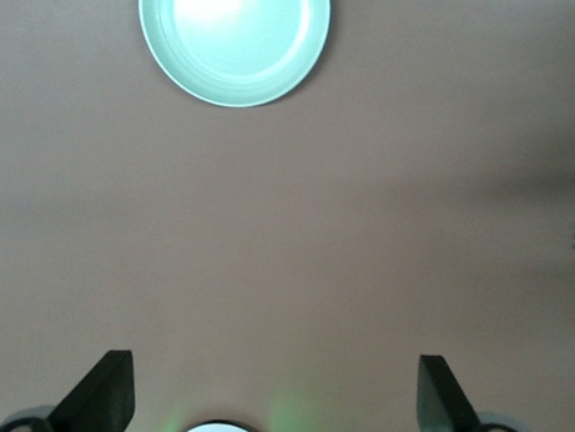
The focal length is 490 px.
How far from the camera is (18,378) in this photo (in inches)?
28.19

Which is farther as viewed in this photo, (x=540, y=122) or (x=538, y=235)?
(x=538, y=235)

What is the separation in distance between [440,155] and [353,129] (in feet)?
0.35

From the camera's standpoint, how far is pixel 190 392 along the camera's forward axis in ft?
2.31

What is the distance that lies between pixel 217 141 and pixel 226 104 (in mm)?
56

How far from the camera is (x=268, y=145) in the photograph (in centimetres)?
56.9

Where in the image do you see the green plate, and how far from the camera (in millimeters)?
(236, 1), 511 millimeters

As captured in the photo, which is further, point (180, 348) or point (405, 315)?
point (180, 348)

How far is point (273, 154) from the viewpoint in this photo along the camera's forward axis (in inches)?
22.52

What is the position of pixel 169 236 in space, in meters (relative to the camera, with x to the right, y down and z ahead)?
(-0.150, 0.025, 0.620)

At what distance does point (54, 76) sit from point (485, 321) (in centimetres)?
61.4

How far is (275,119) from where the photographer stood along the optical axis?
0.56 m

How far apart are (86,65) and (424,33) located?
15.03 inches

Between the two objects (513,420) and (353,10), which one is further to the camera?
(513,420)

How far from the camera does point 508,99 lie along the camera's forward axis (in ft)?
1.74

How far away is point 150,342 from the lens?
0.68 m

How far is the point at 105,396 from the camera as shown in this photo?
13.4 centimetres

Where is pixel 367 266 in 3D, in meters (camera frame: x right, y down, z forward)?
(0.102, 0.064, 0.616)
